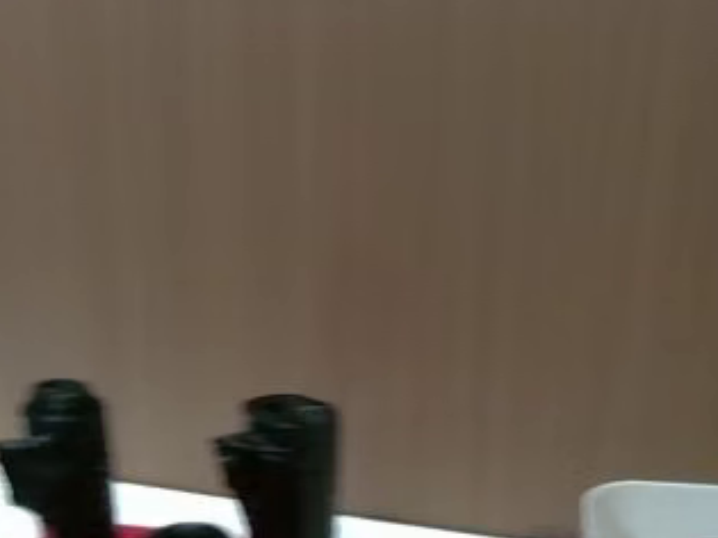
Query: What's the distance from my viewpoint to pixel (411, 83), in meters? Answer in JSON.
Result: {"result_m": 0.545}
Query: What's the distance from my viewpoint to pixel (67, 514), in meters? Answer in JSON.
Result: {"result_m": 0.421}
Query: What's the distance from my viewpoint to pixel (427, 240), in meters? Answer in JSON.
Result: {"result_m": 0.566}
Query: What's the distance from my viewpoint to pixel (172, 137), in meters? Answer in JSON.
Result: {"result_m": 0.592}
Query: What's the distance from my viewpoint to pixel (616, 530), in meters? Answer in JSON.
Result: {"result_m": 0.439}
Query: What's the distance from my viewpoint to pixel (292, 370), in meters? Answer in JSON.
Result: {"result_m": 0.612}
